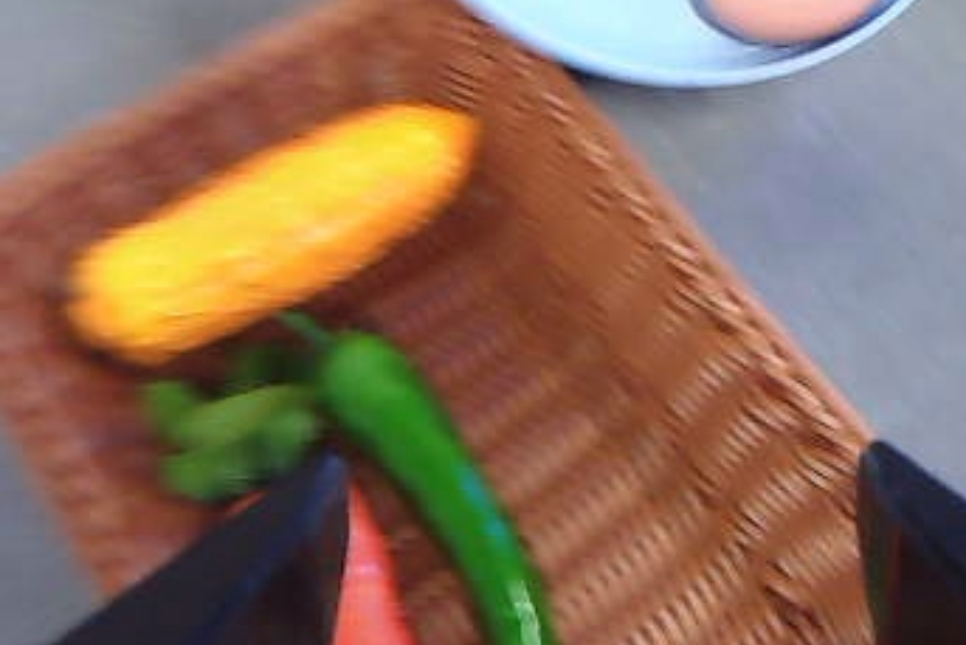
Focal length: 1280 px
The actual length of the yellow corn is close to 6 inches.
